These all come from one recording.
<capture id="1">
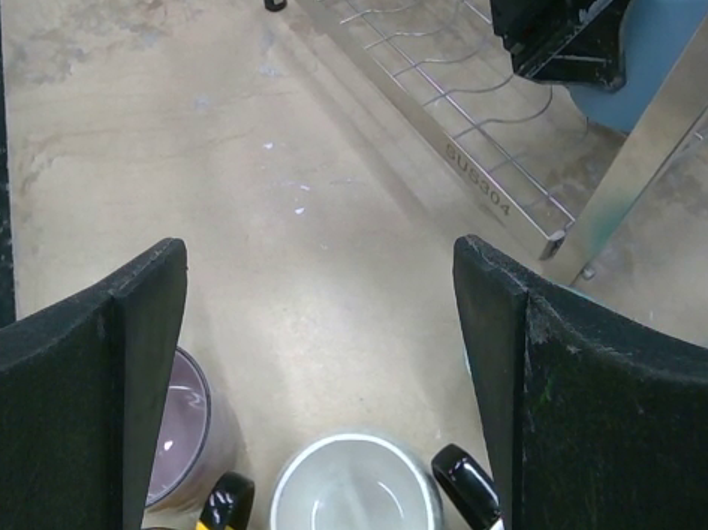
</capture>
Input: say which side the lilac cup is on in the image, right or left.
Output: Left
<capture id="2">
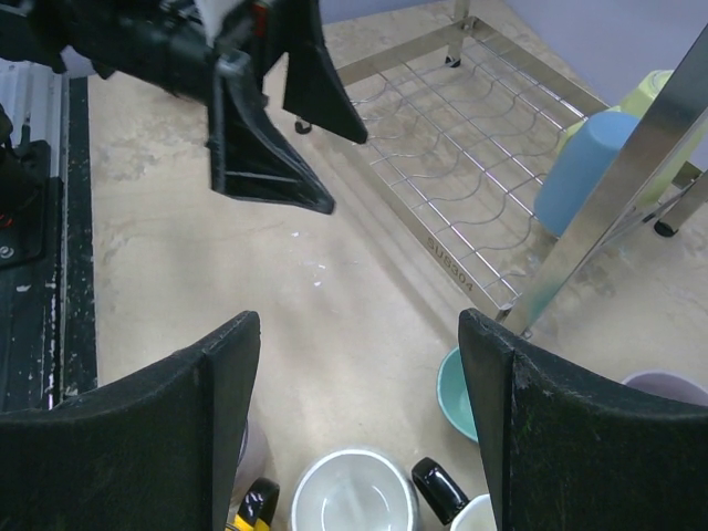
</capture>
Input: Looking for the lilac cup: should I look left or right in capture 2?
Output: Right
